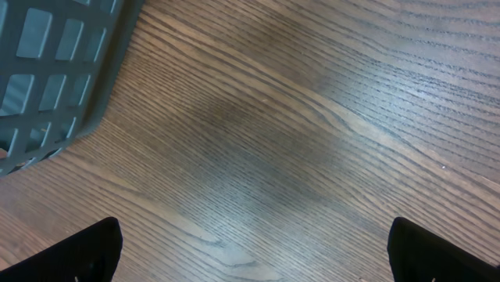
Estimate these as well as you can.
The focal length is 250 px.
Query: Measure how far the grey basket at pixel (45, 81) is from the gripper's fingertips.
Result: 159 millimetres
